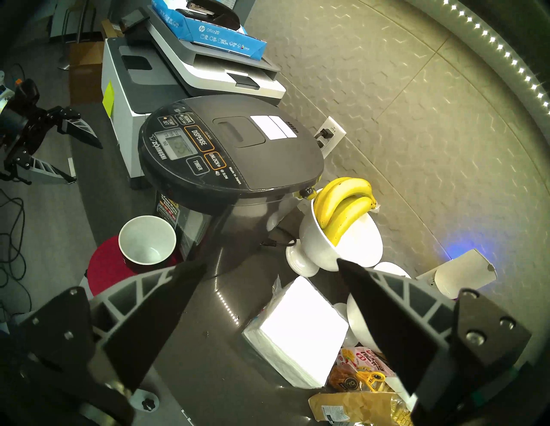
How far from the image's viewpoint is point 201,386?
1.127 ft

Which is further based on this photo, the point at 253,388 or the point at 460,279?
the point at 460,279

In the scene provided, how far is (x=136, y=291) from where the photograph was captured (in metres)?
0.069

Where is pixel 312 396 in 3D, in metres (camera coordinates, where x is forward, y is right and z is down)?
(0.402, 0.091, 0.419)

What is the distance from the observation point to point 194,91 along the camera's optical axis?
39.5cm

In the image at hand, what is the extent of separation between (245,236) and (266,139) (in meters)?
0.167

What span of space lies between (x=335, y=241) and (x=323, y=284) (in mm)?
179

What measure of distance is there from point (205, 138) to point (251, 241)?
0.749 feet

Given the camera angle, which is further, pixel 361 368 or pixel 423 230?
pixel 423 230

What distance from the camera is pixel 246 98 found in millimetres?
347

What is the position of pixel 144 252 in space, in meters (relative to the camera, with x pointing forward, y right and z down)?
(0.401, -0.258, 0.089)

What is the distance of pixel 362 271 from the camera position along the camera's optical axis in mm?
89

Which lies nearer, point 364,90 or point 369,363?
point 369,363

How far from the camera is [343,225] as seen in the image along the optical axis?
1.521 feet

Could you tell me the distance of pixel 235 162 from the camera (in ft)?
0.788

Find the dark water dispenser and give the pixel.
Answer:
(226,154)

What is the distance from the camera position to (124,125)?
1.339 ft

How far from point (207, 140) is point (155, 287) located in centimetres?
20.2
